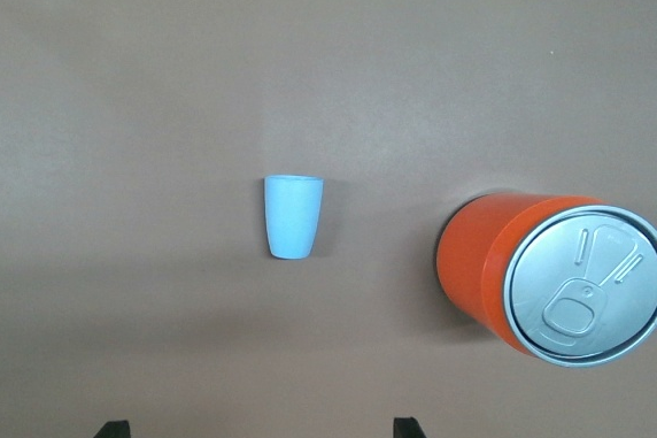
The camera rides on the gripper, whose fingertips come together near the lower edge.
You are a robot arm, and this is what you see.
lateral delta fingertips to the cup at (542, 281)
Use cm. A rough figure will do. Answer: Right: 27 cm
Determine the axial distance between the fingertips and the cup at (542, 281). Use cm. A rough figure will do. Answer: Approx. 29 cm
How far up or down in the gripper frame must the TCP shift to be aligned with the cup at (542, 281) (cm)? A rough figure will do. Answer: Up: 1 cm
